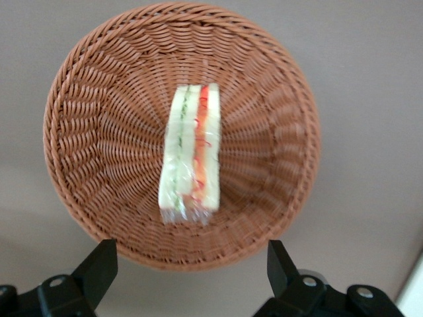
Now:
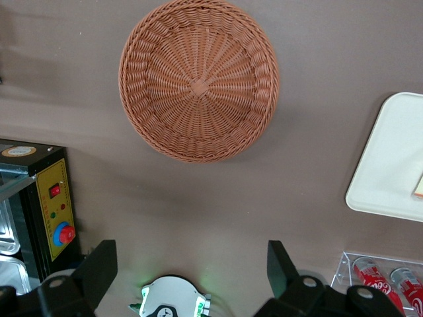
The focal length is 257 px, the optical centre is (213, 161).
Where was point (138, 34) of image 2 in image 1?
[84, 55]
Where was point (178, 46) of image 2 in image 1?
[155, 82]
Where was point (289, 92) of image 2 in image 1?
[324, 164]
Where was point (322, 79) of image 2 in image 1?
[373, 150]
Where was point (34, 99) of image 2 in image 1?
out of view
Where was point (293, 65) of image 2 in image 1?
[332, 126]
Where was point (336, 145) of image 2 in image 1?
[385, 244]
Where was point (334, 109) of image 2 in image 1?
[386, 194]
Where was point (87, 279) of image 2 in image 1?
on the gripper
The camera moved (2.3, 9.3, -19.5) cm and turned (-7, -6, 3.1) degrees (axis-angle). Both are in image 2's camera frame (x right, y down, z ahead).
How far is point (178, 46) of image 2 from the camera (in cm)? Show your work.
Match in image 1: (155, 82)
Lens distortion: small
Without the rotation = (155, 82) rotated by (7, 6, -3.1) degrees = (176, 51)
Disparity in y = 51 - 46 = 5 px, too small to triangulate
Estimated depth: about 48.2 cm
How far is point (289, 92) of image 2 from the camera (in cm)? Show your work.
Match in image 1: (324, 164)
Lens distortion: small
Without the rotation = (324, 164) rotated by (7, 6, -3.1) degrees = (358, 125)
Disparity in x = 358 - 289 = 69 px
Pixels from centre = 358 - 213 = 145 px
Depth = (focal length * move right - pixels from centre * move ahead) / disparity = (257 * 2.3 - 145 * (-19.5)) / 69 = (591.1 - (-2827.5)) / 69 = 3418.6 / 69 = 49.5 cm
